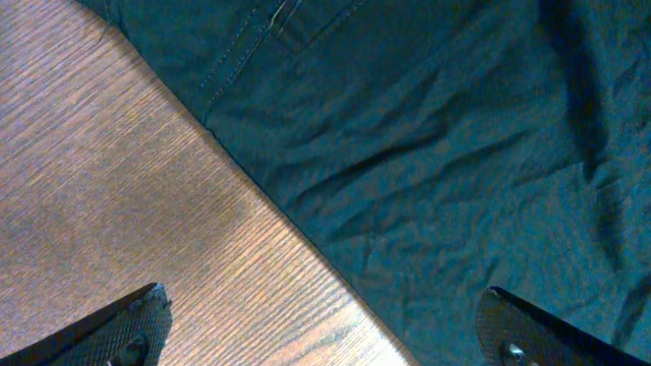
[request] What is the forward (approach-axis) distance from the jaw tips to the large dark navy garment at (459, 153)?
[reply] 12.5 cm
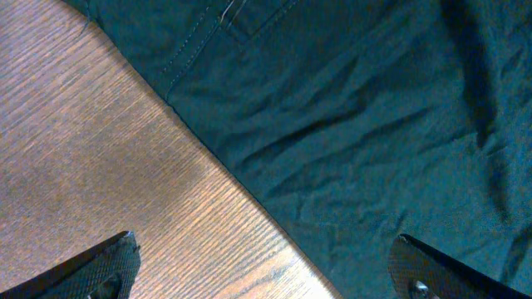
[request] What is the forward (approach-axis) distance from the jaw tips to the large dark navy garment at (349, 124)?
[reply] 12.1 cm
